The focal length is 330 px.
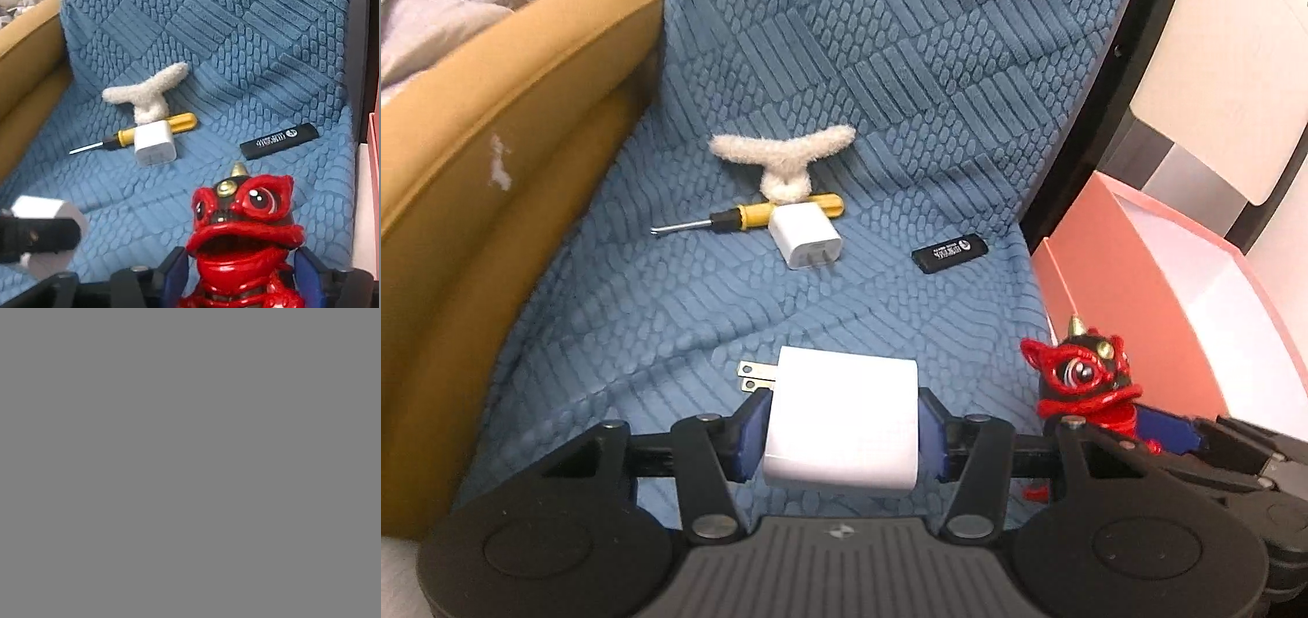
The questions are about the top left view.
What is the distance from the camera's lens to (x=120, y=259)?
271 millimetres

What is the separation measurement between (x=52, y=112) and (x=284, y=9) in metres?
0.309

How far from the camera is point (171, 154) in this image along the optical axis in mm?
358

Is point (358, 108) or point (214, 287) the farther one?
point (358, 108)

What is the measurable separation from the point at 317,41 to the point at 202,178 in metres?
0.180

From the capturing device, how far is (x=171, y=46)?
0.379 metres

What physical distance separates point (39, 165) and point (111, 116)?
0.367ft

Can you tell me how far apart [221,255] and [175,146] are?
0.264 metres

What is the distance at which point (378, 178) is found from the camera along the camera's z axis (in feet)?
0.793

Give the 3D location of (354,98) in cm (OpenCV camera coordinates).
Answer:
(17.2, -6.0, 32.1)

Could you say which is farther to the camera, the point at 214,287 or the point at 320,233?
the point at 320,233

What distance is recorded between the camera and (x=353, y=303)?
68mm

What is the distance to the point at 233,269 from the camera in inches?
4.61

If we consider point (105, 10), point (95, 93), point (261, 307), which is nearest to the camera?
point (261, 307)

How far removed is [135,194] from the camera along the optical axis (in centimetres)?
33.3

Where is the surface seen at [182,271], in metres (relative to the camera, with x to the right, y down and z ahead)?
(-0.003, 0.042, 0.118)

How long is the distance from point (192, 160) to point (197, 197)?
0.214 m

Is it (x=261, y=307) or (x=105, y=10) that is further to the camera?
(x=105, y=10)

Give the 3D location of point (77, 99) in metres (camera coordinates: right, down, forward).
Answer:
(-0.153, -0.074, 0.436)

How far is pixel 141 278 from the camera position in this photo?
0.321 feet

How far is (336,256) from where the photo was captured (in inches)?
8.80

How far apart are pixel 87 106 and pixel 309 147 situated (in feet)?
0.948

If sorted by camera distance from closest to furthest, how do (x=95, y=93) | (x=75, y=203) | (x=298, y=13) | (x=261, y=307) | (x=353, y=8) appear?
(x=261, y=307)
(x=353, y=8)
(x=298, y=13)
(x=75, y=203)
(x=95, y=93)
